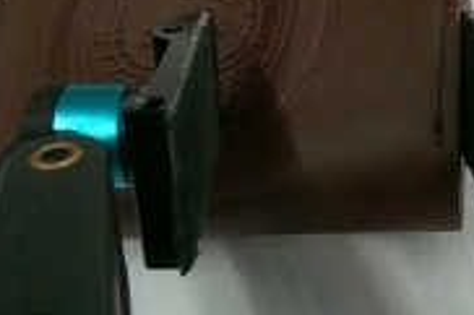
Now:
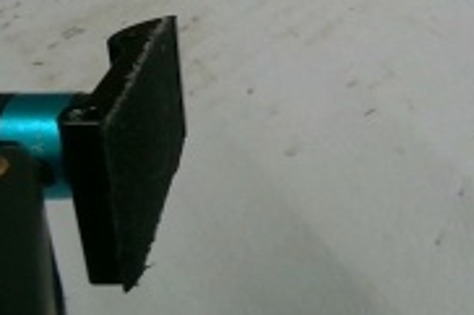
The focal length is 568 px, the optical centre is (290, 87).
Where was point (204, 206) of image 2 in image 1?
hidden
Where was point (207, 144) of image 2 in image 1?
hidden
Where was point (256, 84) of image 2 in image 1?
out of view
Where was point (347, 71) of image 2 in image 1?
out of view
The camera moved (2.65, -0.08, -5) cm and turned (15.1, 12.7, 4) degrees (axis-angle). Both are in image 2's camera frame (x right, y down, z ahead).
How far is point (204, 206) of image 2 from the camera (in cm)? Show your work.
Match in image 1: hidden, so can't triangulate
Estimated depth ≈ 17.6 cm
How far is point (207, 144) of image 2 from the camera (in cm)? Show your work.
Match in image 1: hidden, so can't triangulate
Estimated depth ≈ 19.3 cm
